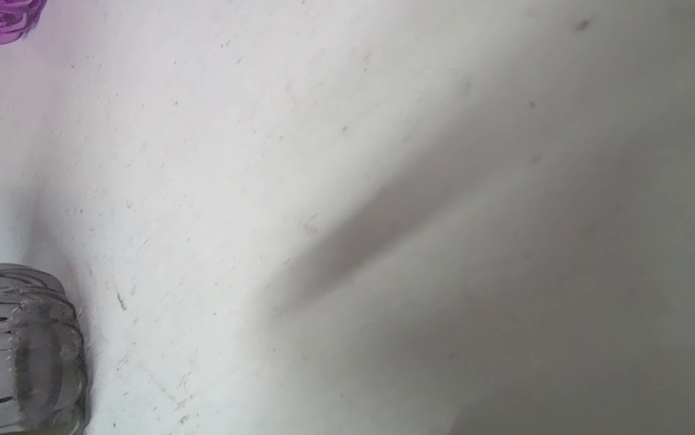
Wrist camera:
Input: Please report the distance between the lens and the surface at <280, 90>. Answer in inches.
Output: 5.1 in.
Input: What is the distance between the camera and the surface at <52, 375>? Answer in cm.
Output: 18.2 cm.
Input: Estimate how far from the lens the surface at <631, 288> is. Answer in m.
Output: 0.083 m.
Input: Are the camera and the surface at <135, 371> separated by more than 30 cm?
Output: No.
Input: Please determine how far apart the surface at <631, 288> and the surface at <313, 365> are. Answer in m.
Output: 0.073 m.
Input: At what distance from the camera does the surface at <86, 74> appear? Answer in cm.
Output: 20.2 cm.
